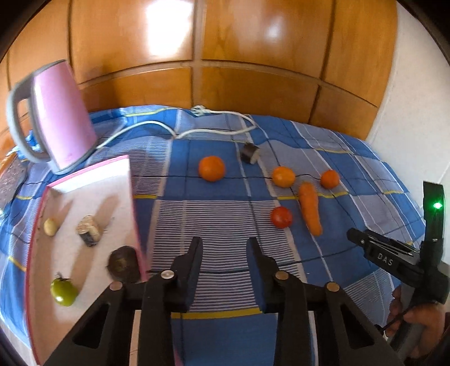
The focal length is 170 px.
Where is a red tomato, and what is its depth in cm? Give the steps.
Pixel: (281, 217)
Edge pixels: (273, 208), (289, 226)
Apparent size = √((289 - 273)² + (226 - 208)²) = 24 px
Actual size ≈ 3.2 cm
Distance = focal length × actual size / apparent size = 170 × 3.2 / 24 = 22.7 cm
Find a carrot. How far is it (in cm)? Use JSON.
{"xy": [309, 208], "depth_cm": 22.6}
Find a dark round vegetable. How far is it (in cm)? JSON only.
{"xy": [124, 266], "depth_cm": 13.8}
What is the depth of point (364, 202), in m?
0.273
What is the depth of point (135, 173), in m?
0.266
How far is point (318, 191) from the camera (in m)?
0.280
